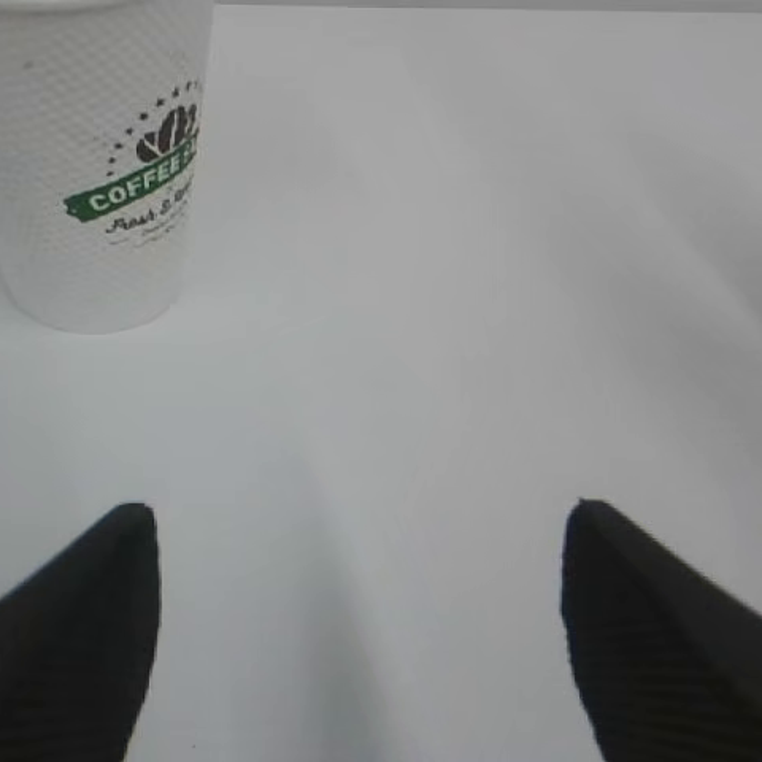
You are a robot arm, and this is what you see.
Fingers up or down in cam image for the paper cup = up
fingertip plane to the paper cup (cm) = 9.0
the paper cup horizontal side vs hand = left
